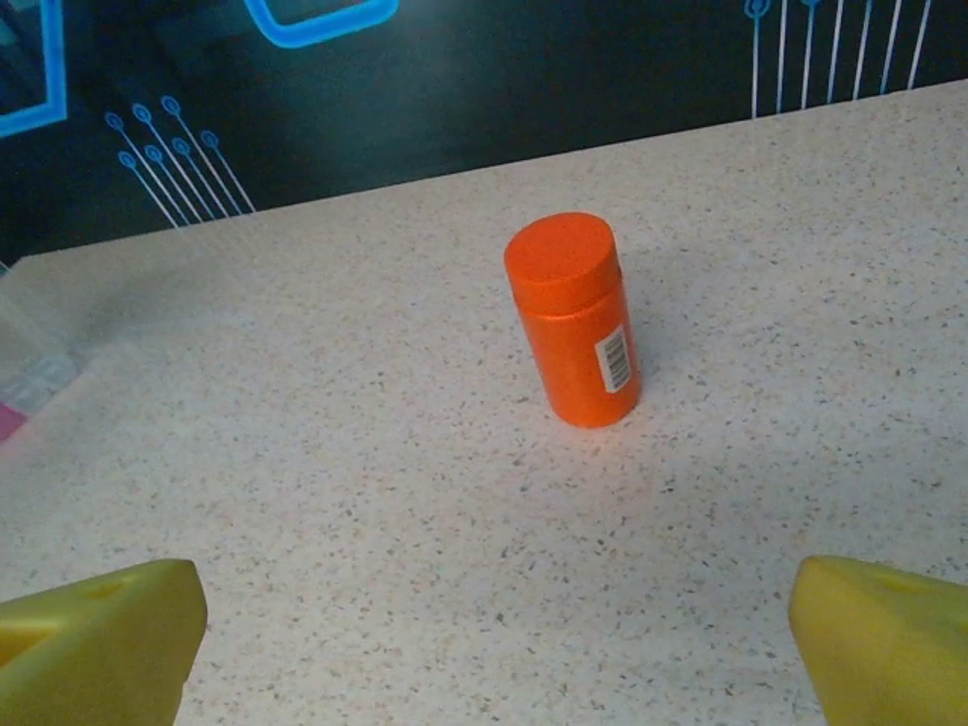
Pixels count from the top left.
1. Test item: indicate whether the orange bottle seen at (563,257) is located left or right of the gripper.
right
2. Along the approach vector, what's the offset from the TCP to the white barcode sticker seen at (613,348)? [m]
about 0.193 meters
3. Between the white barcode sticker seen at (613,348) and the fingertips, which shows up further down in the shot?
the fingertips
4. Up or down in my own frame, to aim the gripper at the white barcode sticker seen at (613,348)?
down
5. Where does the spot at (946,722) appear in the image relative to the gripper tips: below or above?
below
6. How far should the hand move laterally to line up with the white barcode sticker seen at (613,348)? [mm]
right: 59 millimeters
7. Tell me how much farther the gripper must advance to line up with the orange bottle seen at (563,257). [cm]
about 18.8 centimeters
